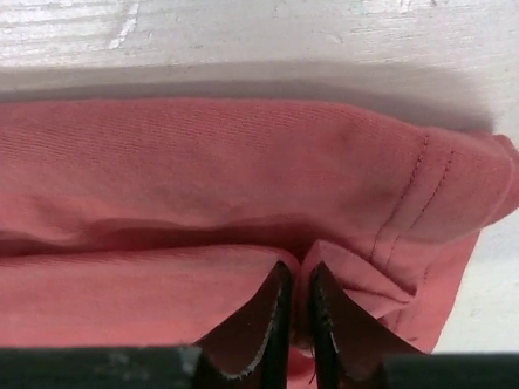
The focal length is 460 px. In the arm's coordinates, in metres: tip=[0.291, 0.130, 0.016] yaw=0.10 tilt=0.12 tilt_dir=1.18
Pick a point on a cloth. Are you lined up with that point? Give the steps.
Cloth: at (88, 222)
Spot straight below the gripper: (302, 260)
Gap right in the picture: about -0.063 m
Gap up in the picture: about 0.019 m
Picture right, in the arm's axes = (cos(yaw), sin(yaw)) = (cos(0.10), sin(0.10)) = (0.995, 0.100)
Picture up, in the arm's axes = (-sin(yaw), cos(yaw)) = (-0.100, 0.995)
Move = gap right * picture right + gap up * picture up = -0.063 * (0.995, 0.100) + 0.019 * (-0.100, 0.995) = (-0.065, 0.013) m
New position = tip + move = (0.291, 0.130) + (-0.065, 0.013) = (0.226, 0.143) m
Length of the move = sqrt((-0.065)^2 + 0.013^2) = 0.066 m
Lined up (within 0.02 m)? 0.066 >= 0.02, so no
